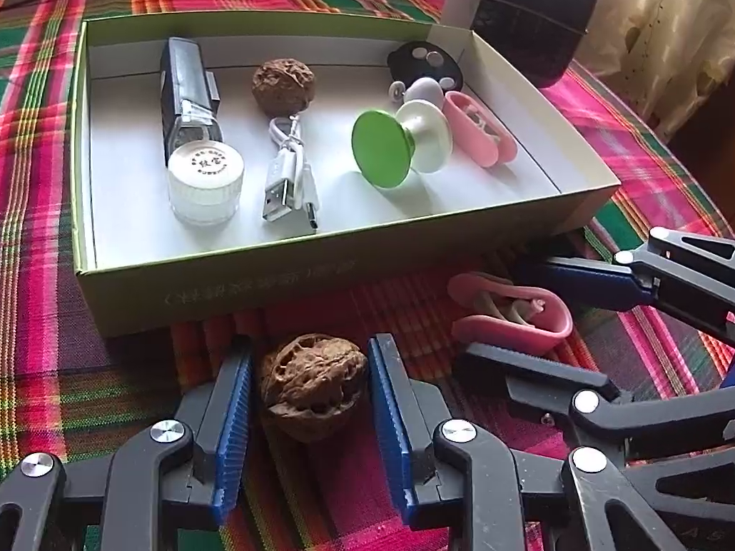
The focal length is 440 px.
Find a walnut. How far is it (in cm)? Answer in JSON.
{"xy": [312, 382], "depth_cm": 10.0}
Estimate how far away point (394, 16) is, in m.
0.335
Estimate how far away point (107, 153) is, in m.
0.165
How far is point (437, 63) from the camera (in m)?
0.230
